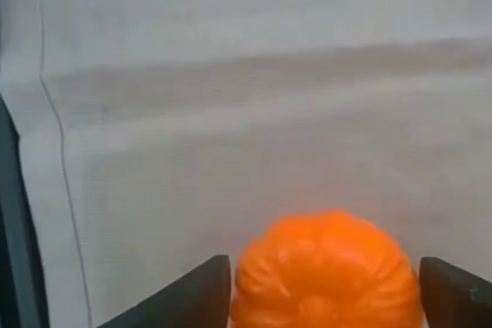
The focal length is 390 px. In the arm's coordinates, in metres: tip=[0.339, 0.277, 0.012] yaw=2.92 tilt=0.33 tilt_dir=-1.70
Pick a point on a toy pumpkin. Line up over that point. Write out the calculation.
Toy pumpkin: at (321, 301)
Where the gripper would land: (333, 276)
Gap right in the image ≈ -0.003 m
Gap up in the image ≈ -0.004 m
Image right, in the arm's axes = (cos(yaw), sin(yaw)) = (cos(2.92), sin(2.92)) = (-0.976, 0.220)
Image up, in the arm's axes = (-sin(yaw), cos(yaw)) = (-0.220, -0.976)
Move = gap right · image right + gap up · image up = -0.003 · (-0.976, 0.220) + (-0.004) · (-0.220, -0.976) = (0.004, 0.003) m
Goal = tip + move = (0.339, 0.277) + (0.004, 0.003) = (0.343, 0.280) m
Distance to move = √(0.004² + 0.003²) = 0.005 m
Lined up already (within 0.02 m)? 0.005 < 0.02, so yes
